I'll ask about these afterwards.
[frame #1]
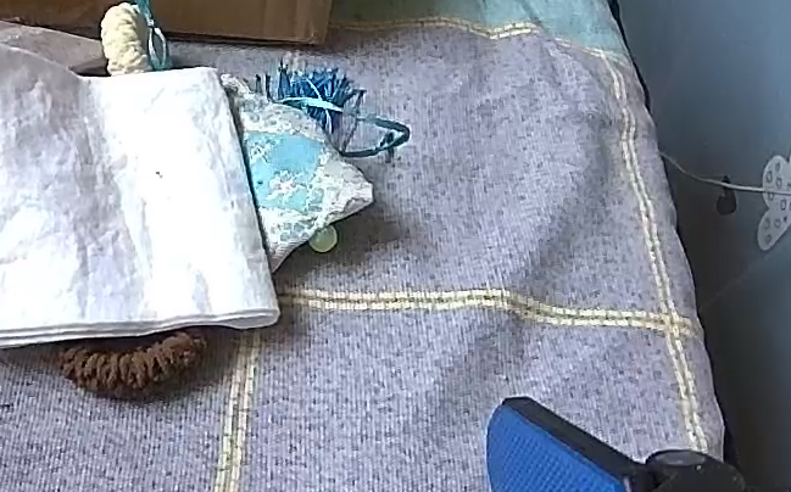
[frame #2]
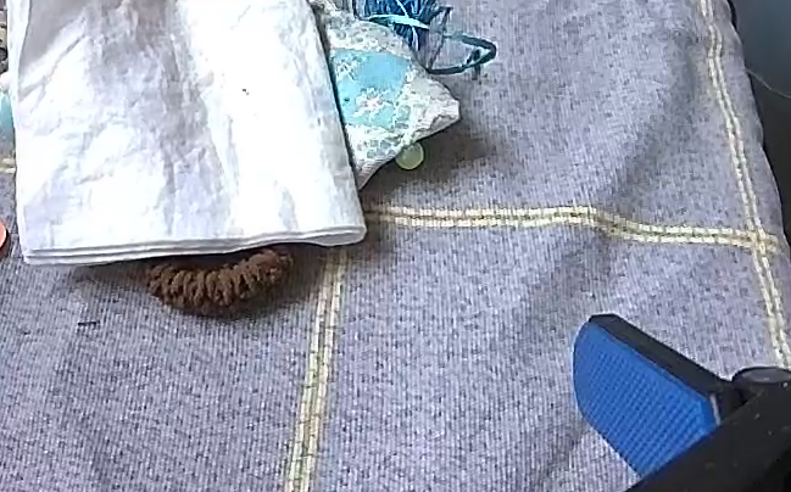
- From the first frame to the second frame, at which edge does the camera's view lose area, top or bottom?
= top
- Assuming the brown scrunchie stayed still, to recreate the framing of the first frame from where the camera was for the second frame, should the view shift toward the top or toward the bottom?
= toward the top
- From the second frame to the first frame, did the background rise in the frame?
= no
